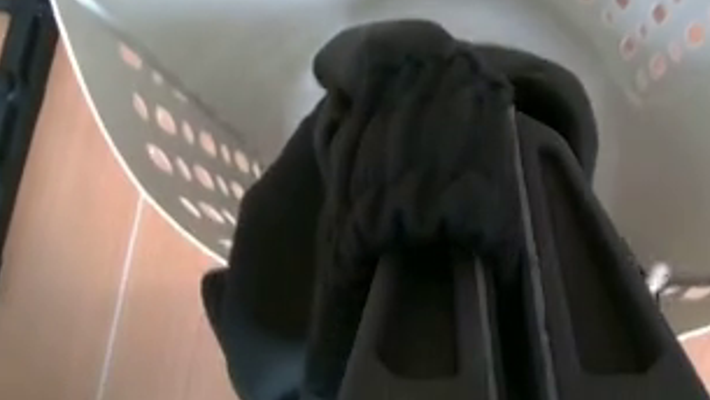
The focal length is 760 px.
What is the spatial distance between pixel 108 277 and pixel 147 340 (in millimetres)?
69

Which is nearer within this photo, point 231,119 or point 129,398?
point 231,119

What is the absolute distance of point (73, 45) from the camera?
394 mm

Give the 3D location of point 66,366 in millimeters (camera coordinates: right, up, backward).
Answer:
(-253, -147, -713)

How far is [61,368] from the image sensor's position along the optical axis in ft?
2.34

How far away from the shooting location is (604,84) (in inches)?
25.78

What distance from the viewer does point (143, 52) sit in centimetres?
46.1

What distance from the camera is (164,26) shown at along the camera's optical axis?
0.49 metres

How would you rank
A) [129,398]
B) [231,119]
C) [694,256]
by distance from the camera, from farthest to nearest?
[129,398], [231,119], [694,256]

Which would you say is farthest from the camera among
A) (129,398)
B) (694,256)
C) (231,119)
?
(129,398)

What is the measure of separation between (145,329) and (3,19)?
33.9cm

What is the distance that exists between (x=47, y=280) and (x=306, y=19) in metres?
0.34

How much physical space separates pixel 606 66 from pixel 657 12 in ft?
0.32

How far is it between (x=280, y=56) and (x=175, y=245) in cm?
20.2

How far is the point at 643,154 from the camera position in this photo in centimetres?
58.8

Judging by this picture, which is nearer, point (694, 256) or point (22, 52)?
point (694, 256)

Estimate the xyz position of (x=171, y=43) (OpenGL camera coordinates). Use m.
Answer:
(-0.115, 0.101, -0.496)

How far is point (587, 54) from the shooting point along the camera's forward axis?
662 millimetres

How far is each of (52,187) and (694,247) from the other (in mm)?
573

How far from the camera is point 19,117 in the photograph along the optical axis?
0.74m

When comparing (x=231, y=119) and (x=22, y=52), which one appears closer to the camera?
(x=231, y=119)

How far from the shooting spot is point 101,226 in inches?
28.80

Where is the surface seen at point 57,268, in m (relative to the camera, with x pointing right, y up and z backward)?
(-0.268, -0.062, -0.729)
